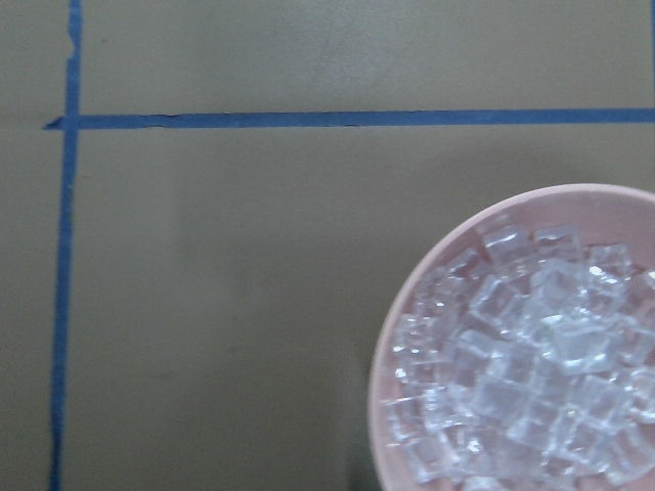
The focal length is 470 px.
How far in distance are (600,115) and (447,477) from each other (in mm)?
255

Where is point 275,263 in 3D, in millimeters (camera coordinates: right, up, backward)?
(-36, -13, -318)

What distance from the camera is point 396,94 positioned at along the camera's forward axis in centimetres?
32.4

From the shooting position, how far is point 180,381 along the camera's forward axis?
31.4 cm

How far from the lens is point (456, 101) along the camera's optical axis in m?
0.323

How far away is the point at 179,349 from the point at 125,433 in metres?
0.065

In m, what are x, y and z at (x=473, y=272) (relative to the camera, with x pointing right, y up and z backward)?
(0.083, -0.017, -0.273)

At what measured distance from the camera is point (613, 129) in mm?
322

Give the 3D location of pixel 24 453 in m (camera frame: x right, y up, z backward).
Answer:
(-0.202, -0.139, -0.312)

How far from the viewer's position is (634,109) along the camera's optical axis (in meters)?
0.322

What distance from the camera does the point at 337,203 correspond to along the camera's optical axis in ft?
1.050

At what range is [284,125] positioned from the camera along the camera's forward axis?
1.059 ft

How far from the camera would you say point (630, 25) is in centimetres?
32.6

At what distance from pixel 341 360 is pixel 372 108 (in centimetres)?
17.1

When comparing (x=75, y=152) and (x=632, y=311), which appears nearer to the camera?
(x=632, y=311)

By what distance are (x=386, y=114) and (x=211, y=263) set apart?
0.156 m

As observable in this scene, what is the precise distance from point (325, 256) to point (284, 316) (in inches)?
1.94

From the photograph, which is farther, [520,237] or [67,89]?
[67,89]

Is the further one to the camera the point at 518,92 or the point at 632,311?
the point at 518,92

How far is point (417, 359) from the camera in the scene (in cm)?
26.7

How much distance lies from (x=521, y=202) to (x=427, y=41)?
16.1 centimetres
